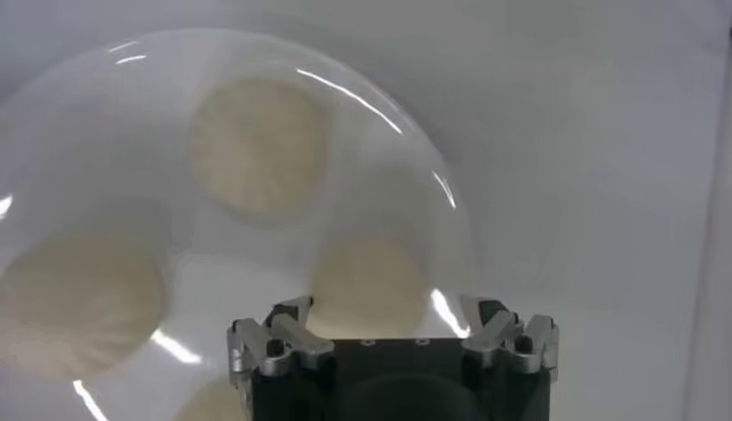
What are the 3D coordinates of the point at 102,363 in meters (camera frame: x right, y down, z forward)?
(-0.160, 0.088, 0.224)

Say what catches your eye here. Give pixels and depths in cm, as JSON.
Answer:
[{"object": "plate", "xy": [138, 127], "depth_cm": 22.5}]

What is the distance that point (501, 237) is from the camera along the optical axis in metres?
0.282

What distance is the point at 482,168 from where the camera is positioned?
10.97 inches

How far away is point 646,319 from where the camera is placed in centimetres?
30.7

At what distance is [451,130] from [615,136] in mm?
140

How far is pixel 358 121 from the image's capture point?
24.7 cm

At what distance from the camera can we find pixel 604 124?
29.8 centimetres

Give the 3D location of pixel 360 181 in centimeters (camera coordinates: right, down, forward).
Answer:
(-0.6, -2.3, 25.5)

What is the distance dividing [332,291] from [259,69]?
5.98 inches

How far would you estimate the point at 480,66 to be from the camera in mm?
278

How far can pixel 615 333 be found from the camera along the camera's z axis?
302 mm

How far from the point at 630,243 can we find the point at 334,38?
279mm

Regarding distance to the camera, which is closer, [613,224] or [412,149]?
[412,149]

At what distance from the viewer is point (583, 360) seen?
11.68 inches

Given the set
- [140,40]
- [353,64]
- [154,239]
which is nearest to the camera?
[140,40]

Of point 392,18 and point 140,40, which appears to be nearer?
point 140,40

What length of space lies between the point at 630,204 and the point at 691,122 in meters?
0.090
